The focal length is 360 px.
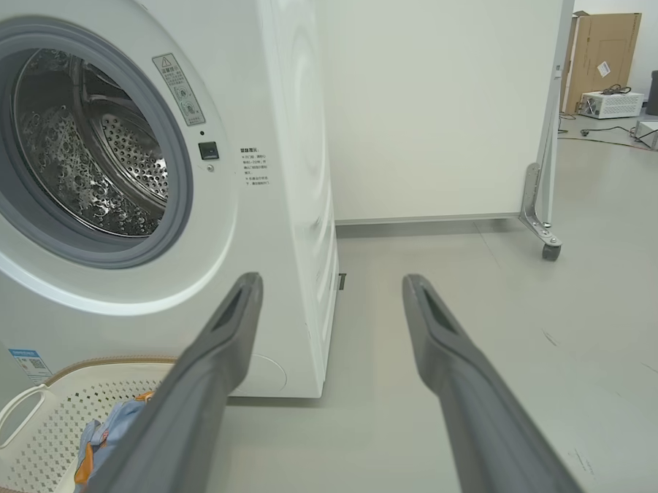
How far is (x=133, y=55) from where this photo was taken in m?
0.374

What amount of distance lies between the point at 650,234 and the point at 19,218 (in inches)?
58.72

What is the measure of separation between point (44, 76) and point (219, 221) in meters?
0.465

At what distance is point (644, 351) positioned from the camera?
67.7 cm

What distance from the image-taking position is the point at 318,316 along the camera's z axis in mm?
616

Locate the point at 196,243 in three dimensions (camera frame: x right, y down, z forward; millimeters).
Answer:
(-182, -4, 487)

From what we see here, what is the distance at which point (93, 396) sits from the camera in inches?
22.78

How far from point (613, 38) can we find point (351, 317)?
2.968m

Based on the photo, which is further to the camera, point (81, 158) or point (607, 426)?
point (81, 158)

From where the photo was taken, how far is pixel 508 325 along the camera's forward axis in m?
0.775

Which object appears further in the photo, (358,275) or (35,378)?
(358,275)

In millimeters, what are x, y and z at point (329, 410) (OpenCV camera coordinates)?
(-1, 285, 623)

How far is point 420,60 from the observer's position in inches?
35.36

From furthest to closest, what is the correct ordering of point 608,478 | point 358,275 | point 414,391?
point 358,275
point 414,391
point 608,478

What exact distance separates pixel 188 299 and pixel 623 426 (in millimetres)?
692

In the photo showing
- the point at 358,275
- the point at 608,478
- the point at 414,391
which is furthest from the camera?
the point at 358,275

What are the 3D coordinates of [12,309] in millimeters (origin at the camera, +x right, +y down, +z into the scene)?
(-517, 103, 555)

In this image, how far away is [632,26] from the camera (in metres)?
2.438

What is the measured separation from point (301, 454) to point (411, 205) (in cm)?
74.7

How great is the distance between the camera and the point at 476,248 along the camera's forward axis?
107.0 centimetres

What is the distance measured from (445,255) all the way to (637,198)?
81.1cm

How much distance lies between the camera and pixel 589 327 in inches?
29.58

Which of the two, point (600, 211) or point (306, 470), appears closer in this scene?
point (306, 470)
